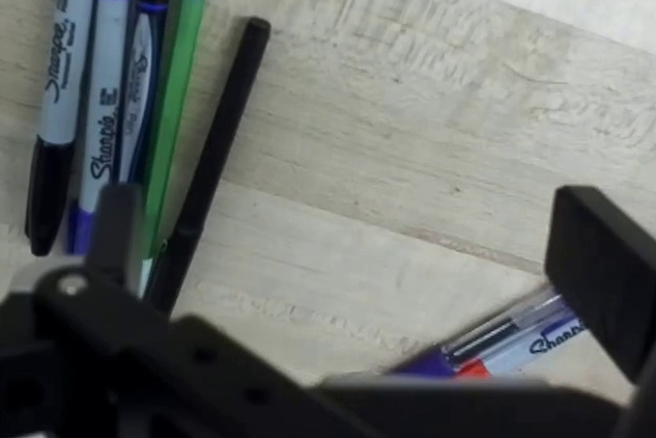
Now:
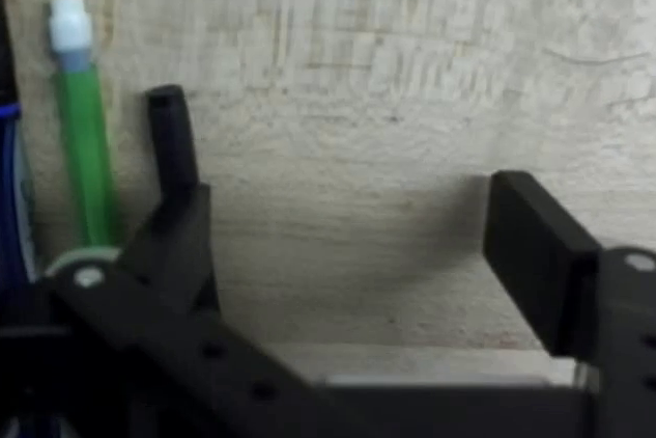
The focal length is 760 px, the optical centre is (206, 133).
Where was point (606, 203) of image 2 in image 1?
[511, 167]
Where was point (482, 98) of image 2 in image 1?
[455, 82]
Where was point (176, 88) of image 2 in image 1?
[268, 25]
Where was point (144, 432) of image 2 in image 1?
on the gripper
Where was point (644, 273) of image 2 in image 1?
on the gripper
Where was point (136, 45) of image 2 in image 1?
out of view
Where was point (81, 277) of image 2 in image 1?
on the gripper
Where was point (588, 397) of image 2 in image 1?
on the gripper
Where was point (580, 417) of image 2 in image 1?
on the gripper
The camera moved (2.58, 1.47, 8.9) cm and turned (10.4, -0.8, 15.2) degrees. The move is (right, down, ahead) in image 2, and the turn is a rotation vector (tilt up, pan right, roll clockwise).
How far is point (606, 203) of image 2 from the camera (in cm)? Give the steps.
Match in image 1: (511, 167)
Lens distortion: small
Corrected for the turn = (511, 167) rotated by (-10.4, 0.8, -15.2) degrees = (545, 221)
Disparity in x = 545 - 606 = -61 px
Pixels from centre = 545 - 206 = 339 px
Depth = (focal length * move right - pixels from centre * move ahead) / disparity = (760 * 2.58 - 339 * 8.9) / (-61) = (1960.8 - 3017.1) / (-61) = -1056.3 / (-61) = 17.3 cm
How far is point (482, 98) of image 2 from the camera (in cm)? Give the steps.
Match in image 1: (455, 82)
Lens distortion: small
Corrected for the turn = (455, 82) rotated by (-10.4, 0.8, -15.2) degrees = (462, 154)
Disparity in y = 154 - 98 = 56 px
Pixels from centre = 154 - 133 = 21 px
Depth = (focal length * move down - pixels from centre * move ahead) / disparity = (760 * 1.47 - 21 * 8.9) / 56 = (1117.2 - 186.9) / 56 = 930.3 / 56 = 16.6 cm
